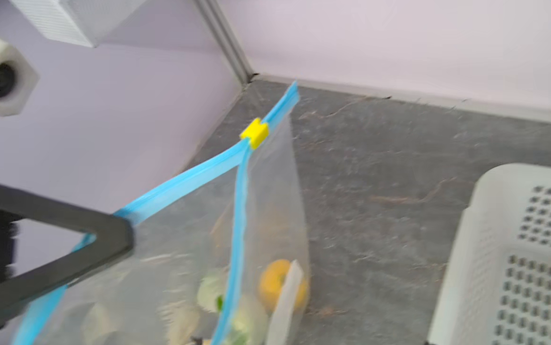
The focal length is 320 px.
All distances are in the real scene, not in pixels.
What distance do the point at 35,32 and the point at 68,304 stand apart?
51.3cm

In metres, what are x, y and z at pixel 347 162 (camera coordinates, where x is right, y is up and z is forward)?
(0.124, 0.016, 0.527)

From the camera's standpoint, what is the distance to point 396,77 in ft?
1.873

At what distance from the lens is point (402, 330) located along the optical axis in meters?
0.354

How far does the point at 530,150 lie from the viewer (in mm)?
406

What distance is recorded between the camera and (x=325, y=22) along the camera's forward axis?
58.0cm

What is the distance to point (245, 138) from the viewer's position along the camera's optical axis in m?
0.180

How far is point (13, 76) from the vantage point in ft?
0.649

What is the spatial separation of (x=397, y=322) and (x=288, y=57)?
1.787ft

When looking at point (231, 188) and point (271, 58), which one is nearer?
point (231, 188)

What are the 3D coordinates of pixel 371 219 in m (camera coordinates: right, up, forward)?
(0.143, -0.065, 0.450)

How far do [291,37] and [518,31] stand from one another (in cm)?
39.8

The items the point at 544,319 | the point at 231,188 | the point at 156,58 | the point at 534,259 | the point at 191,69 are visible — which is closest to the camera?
the point at 231,188

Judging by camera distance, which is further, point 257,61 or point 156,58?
point 257,61

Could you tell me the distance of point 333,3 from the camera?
0.544 metres

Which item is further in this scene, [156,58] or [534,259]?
[156,58]

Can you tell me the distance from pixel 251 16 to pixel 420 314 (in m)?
0.609

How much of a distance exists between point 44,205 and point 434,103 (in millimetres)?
544

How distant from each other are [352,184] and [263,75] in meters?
0.403

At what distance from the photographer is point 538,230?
31.9cm

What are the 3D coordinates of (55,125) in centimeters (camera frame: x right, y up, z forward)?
(-36.2, 7.2, 58.1)

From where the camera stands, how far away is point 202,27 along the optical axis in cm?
73.6

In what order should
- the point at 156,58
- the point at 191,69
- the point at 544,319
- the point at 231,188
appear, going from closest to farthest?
1. the point at 231,188
2. the point at 544,319
3. the point at 156,58
4. the point at 191,69
